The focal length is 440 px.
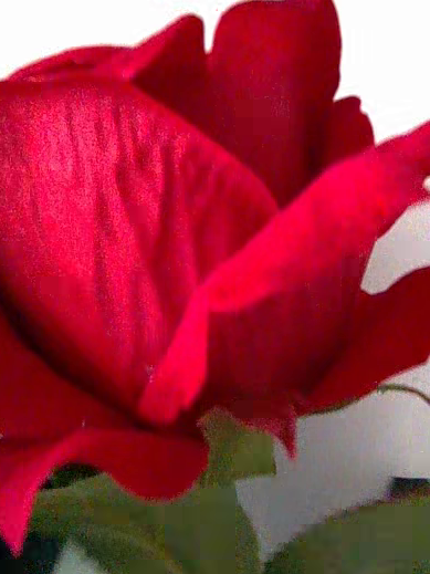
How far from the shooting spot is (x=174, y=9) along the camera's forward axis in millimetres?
113

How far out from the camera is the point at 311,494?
0.346 ft

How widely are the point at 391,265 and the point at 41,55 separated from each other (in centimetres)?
10.6

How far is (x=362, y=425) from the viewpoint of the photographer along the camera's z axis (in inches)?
4.17

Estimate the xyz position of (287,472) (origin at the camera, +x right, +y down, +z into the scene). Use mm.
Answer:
(18, 46, 107)

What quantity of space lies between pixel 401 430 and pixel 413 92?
0.278 feet

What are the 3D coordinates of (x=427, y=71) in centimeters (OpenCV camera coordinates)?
(5.4, -5.5, 11.0)

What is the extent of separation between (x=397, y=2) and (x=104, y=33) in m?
0.077

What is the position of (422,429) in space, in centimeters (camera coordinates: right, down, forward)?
(5.0, 3.4, 10.5)

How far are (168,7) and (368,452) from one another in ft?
0.410

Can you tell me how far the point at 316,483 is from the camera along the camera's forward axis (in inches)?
4.16

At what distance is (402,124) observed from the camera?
109 millimetres

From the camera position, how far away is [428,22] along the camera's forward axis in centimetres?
11.0

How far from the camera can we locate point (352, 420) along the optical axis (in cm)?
10.6

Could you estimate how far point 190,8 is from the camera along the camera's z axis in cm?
11.3

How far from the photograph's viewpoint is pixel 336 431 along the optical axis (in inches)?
4.18
